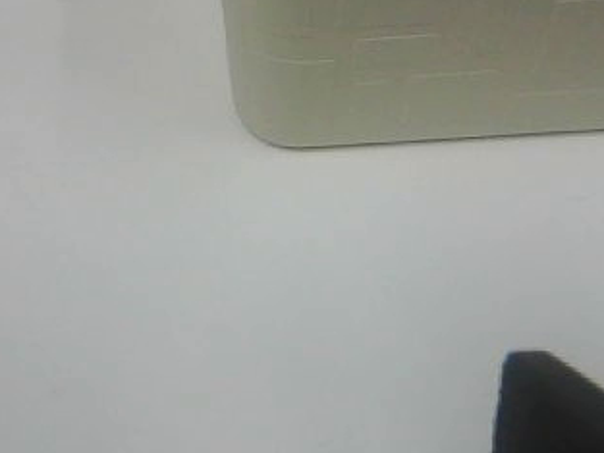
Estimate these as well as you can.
> Camera-to-spot at [437, 91] range? (in centimeters) Round it. Just the number.
43
> Tell me the distance between the camera and the spot at [531, 10]. (in centimeters) Round it. Just the number.
39
> Is it the spot at [6, 415] or the spot at [286, 122] that's closer to the camera?
spot at [6, 415]
> In this picture, how far from the camera is the spot at [458, 93]? (in centimeters) Round it. Just the number.
43
> If I'm looking through this camera, how far away is the spot at [139, 328]? (in centimeters) Round it. Just the number.
40
> Please report the distance between the lens and the spot at [174, 186]. (in centimeters) Round it. Just the number.
45
> Please estimate how far the spot at [437, 91] lies from the spot at [531, 10]. (in centimeters) Round it. Just the number.
6
